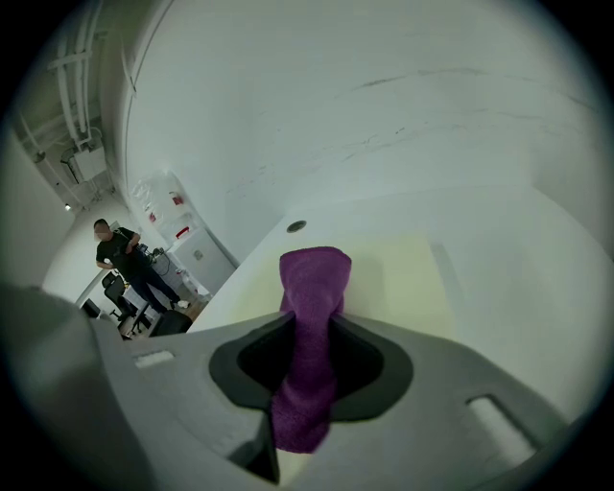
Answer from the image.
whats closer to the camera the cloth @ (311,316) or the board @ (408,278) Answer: the cloth
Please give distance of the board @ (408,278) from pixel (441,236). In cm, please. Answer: 11.8 cm
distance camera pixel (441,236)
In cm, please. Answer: 20.7 cm
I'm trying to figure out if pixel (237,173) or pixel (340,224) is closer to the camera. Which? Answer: pixel (340,224)
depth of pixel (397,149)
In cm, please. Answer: 30.6 cm
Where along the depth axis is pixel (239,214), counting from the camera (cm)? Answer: 70.1 cm
